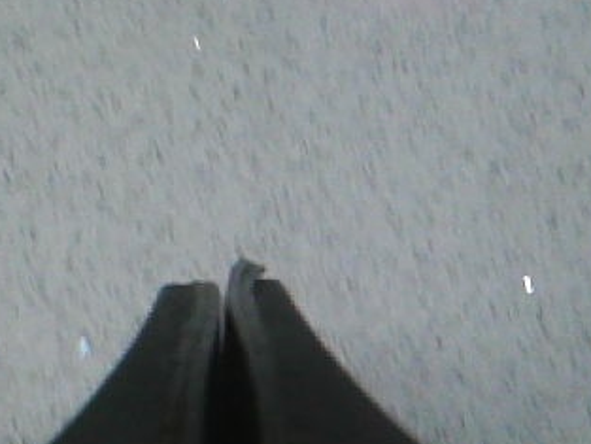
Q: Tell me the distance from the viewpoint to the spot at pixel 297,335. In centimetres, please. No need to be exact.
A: 11 centimetres
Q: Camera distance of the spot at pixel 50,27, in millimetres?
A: 351 millimetres
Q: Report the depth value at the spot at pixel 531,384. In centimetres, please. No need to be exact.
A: 29 centimetres
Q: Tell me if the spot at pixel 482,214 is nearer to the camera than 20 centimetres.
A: Nope
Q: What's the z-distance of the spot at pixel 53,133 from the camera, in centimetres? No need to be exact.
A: 33 centimetres
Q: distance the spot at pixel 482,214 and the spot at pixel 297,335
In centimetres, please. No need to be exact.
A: 22 centimetres
